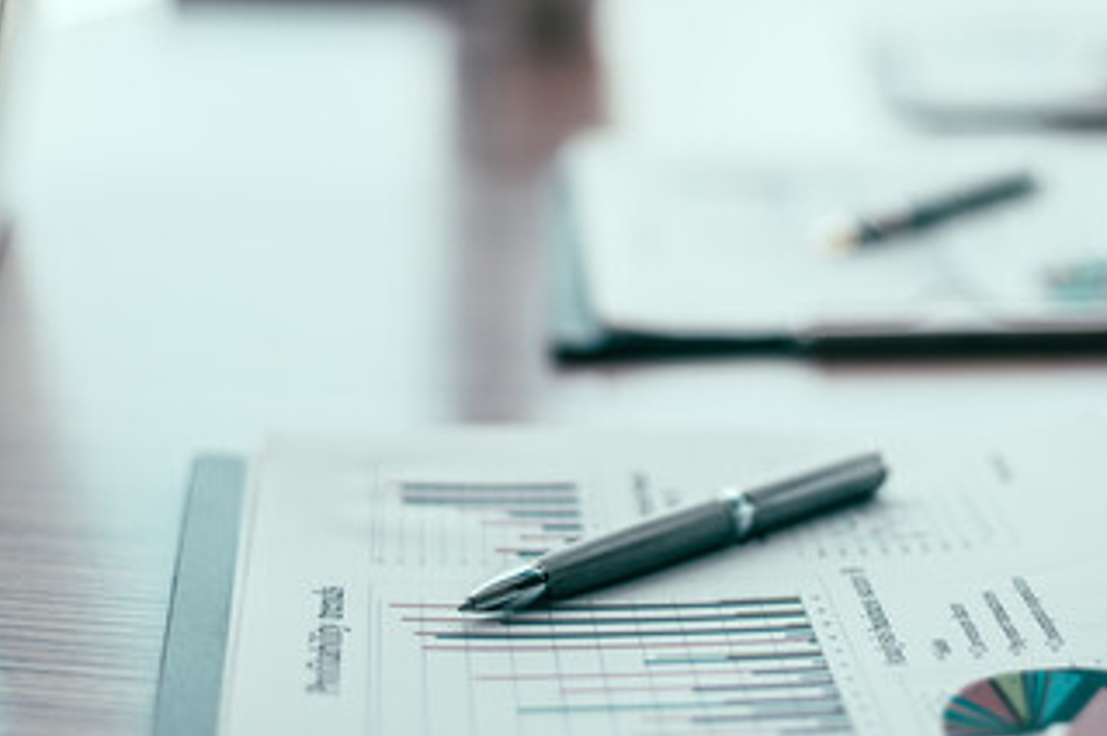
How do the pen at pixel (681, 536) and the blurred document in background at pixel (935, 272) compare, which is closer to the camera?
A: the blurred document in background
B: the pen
B
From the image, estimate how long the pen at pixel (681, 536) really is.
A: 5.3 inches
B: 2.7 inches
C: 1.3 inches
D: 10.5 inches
A
